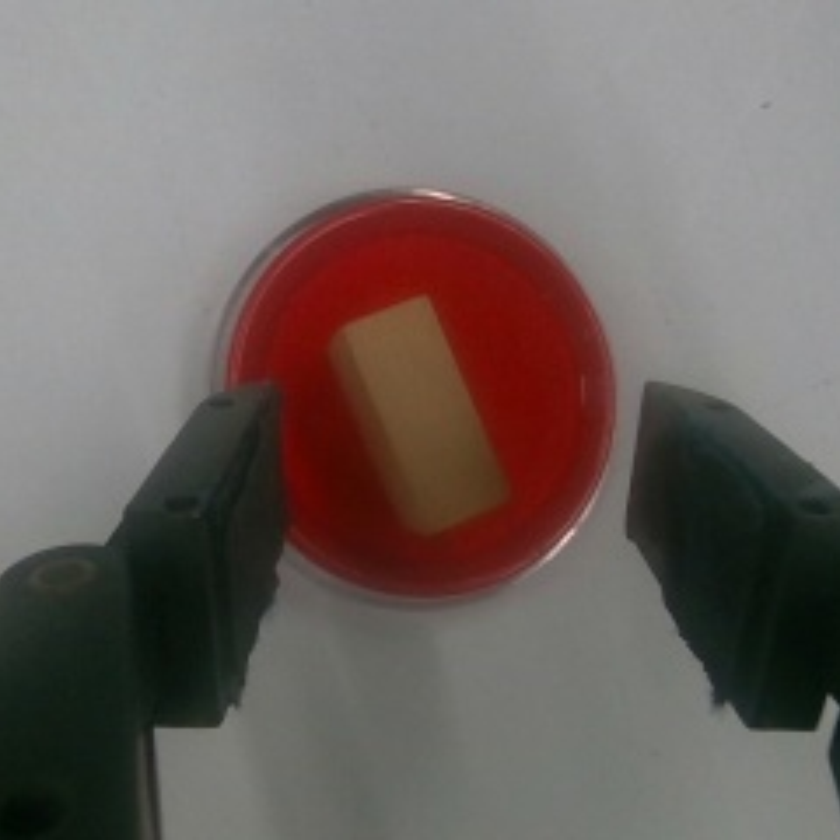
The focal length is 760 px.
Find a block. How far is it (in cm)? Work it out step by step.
Pixel: (418, 414)
Opposite edges: (372, 311), (461, 521)
Size in the image = √((461 - 372)² + (521 - 311)²) = 228 px
Physical size ≈ 3.6 cm
Distance = focal length × physical size / size in the image = 760 × 3.6 / 228 = 12.0 cm
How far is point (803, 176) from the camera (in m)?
0.18
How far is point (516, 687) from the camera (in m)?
0.16
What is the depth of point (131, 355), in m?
0.14
